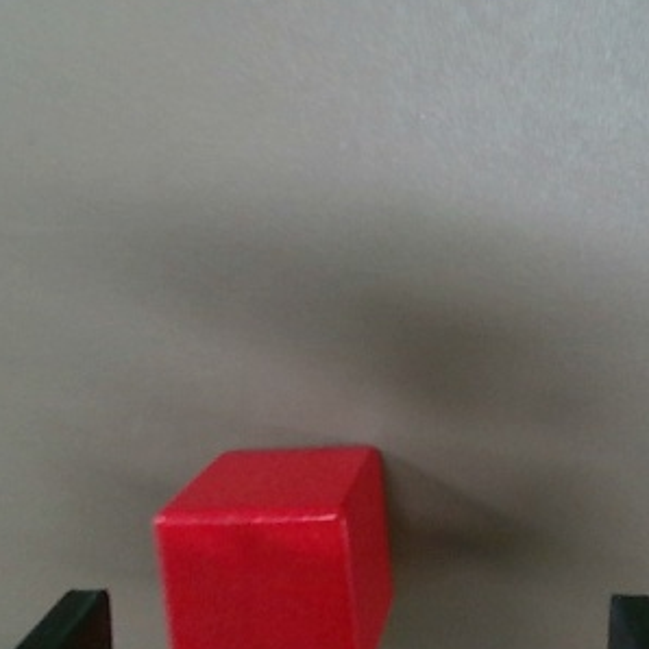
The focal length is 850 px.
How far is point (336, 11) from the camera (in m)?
0.228
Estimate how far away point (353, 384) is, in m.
0.245
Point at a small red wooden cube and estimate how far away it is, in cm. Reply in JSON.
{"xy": [273, 567], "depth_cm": 20.6}
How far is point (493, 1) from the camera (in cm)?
22.4
